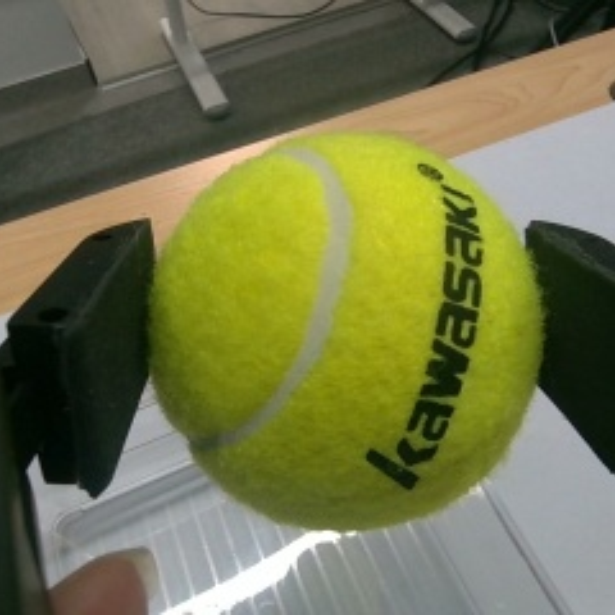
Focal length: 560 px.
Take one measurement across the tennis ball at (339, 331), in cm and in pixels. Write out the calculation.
True size: about 6.8 cm
Edge pixels: (149, 331), (539, 331)
Size in pixels = 539 - 149 = 390 px
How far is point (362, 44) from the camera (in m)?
1.771
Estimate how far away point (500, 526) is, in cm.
23.4
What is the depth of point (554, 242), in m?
0.099
